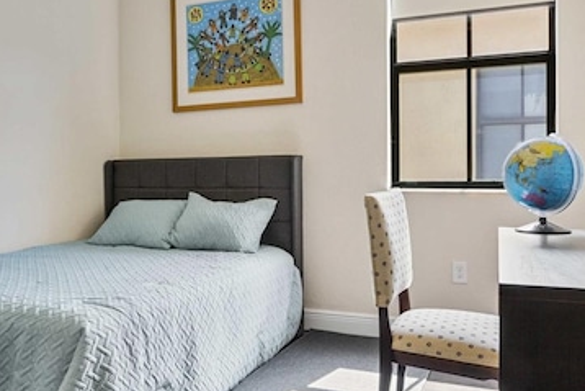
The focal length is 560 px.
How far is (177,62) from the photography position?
3.75 metres

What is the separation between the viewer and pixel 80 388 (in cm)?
163

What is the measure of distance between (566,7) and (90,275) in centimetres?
269

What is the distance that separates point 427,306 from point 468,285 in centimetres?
25

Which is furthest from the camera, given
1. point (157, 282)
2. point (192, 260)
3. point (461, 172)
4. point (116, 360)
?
point (461, 172)

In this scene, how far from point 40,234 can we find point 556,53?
120 inches

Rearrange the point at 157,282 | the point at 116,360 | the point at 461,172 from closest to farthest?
the point at 116,360 < the point at 157,282 < the point at 461,172

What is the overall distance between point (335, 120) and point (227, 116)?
72 centimetres

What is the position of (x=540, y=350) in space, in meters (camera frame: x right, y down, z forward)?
(0.45, 0.28, 1.10)

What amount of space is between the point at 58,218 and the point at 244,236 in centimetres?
122

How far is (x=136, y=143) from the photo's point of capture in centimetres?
391

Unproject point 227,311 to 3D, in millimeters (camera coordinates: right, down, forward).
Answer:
(-290, 508, 2472)

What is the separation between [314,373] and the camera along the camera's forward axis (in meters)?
2.77

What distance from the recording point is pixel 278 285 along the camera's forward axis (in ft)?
10.0

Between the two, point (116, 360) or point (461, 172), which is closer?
point (116, 360)

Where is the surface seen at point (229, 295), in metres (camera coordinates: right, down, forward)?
(-0.29, 0.44, 2.50)

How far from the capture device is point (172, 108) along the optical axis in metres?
3.78

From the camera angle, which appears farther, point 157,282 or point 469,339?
point 157,282

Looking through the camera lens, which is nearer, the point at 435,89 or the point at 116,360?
the point at 116,360

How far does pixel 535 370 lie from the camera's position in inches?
43.3

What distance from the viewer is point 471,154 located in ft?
10.8

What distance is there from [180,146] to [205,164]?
0.32 metres

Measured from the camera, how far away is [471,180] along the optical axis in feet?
10.8
